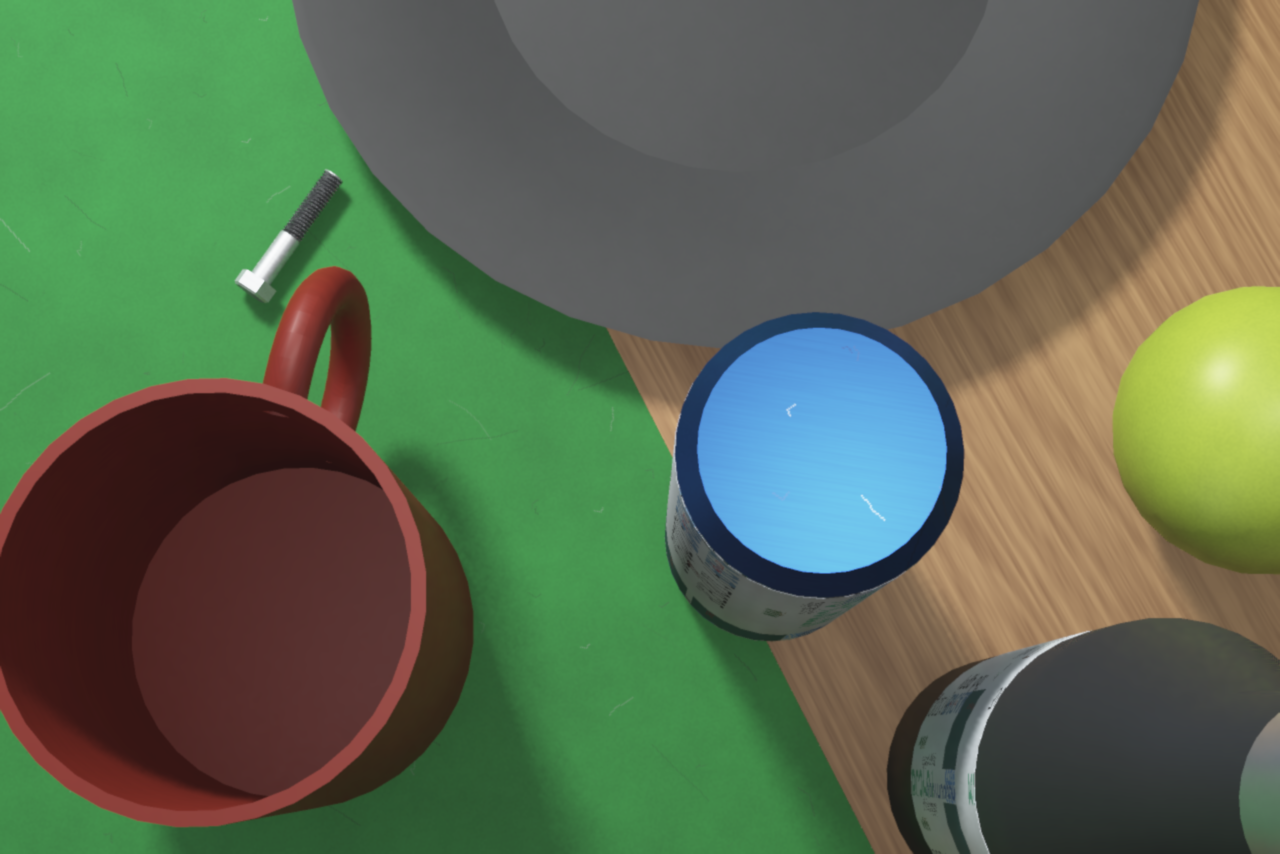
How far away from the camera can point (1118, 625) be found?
0.299 meters

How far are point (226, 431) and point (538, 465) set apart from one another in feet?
0.292

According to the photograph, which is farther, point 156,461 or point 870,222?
point 870,222

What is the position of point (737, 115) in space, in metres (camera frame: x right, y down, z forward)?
(0.026, -0.083, 0.458)

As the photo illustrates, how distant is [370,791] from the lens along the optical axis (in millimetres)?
427

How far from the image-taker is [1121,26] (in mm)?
451

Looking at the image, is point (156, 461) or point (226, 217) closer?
point (156, 461)

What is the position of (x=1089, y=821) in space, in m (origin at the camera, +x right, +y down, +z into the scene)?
(0.071, 0.062, 0.270)

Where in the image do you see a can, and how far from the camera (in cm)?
(808,473), 30.8 cm

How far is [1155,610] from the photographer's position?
438 millimetres

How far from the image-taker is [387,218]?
45.8 cm

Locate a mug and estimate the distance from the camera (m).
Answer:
(230,592), 0.435 m

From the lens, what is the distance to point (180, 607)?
1.426 ft

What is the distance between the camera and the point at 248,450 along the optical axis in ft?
1.350

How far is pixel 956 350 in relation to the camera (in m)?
0.450

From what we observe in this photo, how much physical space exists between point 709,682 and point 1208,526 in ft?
0.418

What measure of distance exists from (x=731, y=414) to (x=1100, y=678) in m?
0.079

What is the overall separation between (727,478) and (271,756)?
0.177 meters
